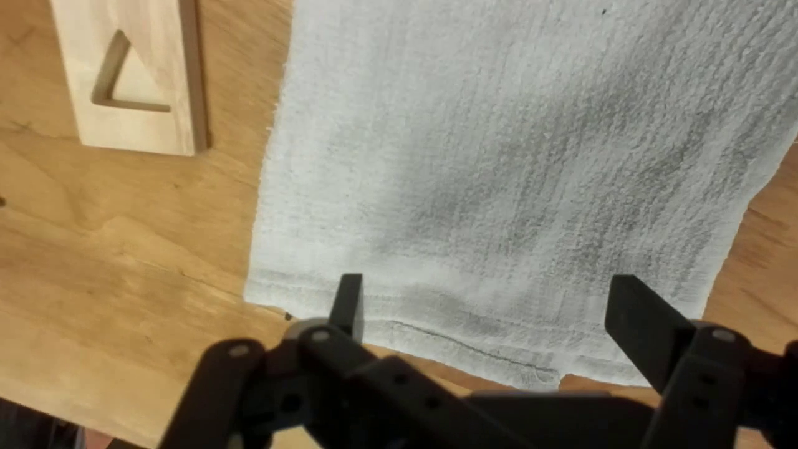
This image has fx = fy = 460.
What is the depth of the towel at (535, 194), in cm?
20.5
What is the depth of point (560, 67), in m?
0.176
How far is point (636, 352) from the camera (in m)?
0.139
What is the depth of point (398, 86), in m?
0.187
